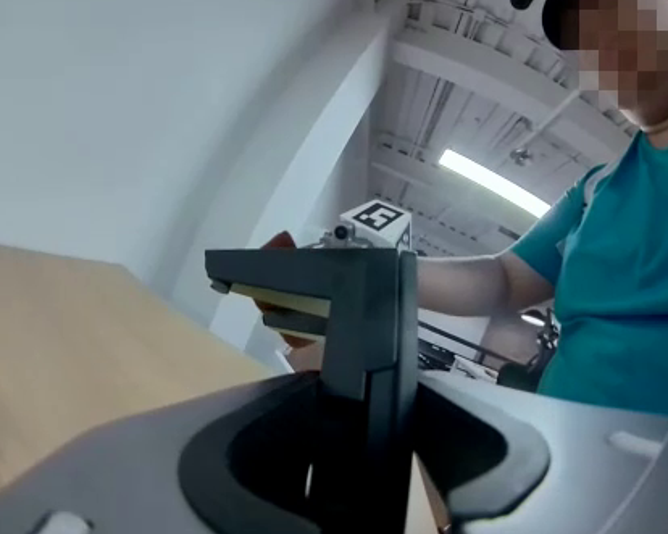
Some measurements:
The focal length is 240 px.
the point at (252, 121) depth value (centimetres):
97
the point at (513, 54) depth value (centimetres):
105
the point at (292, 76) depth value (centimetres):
101
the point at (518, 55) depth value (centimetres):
104
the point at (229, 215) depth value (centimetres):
99
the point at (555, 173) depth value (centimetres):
175
